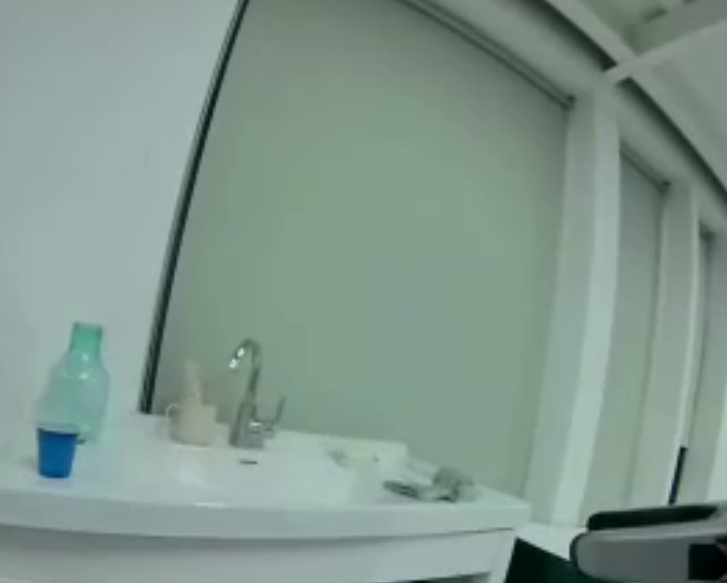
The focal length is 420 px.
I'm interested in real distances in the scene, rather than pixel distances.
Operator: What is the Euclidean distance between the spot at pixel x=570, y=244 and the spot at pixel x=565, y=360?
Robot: ~0.55 m
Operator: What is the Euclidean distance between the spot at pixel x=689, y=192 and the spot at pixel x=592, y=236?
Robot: ~1.31 m
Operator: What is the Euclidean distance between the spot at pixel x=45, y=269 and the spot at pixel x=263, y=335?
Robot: ~0.61 m
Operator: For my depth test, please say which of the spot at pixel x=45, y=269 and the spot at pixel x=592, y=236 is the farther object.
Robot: The spot at pixel x=592, y=236
